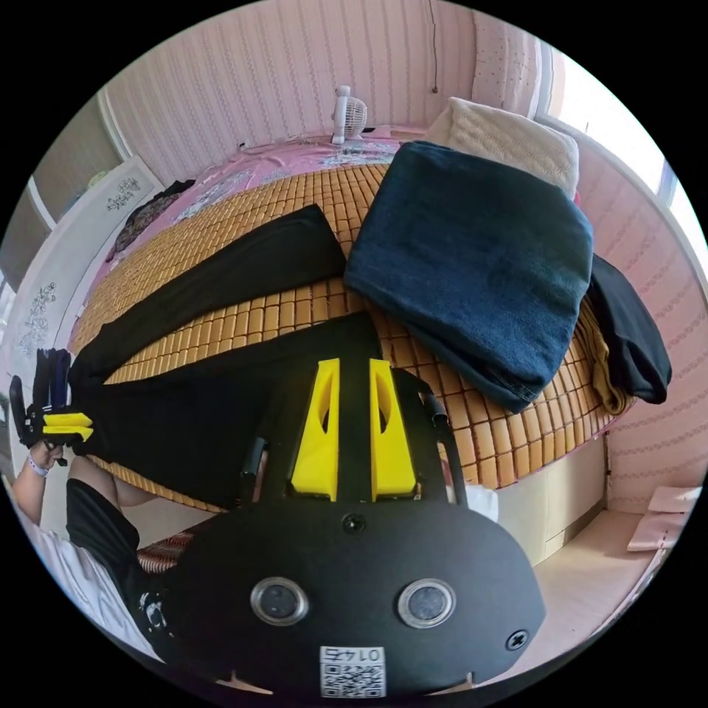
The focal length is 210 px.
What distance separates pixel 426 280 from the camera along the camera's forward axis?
208mm

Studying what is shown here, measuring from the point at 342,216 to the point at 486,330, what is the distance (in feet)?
1.172

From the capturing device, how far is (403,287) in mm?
211

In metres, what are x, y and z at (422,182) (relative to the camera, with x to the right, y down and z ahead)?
(0.082, -0.214, 0.188)

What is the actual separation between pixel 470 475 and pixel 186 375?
1.312 feet

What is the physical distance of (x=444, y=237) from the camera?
20.2 cm

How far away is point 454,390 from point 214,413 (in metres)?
0.301

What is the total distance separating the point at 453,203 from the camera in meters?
0.186

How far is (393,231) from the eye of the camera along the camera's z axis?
0.221 metres

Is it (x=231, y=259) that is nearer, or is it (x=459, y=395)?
(x=459, y=395)

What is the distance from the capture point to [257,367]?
248 mm

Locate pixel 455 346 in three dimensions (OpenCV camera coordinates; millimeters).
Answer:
(103, -13, 197)

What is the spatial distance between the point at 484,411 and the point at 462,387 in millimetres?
40

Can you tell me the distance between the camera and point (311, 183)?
0.454 m

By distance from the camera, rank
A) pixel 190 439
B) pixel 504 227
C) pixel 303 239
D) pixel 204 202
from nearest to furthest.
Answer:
pixel 504 227, pixel 190 439, pixel 303 239, pixel 204 202

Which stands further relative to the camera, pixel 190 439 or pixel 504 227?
pixel 190 439

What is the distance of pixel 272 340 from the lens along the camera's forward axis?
0.261m

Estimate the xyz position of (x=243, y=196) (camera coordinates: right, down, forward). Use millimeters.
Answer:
(-352, -517, 479)

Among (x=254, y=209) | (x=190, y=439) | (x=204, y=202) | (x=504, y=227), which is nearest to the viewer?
(x=504, y=227)

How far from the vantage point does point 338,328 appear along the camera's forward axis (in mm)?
260

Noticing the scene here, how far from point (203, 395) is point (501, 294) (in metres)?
0.392

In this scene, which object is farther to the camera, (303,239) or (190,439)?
(303,239)

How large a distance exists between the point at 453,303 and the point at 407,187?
0.156 meters
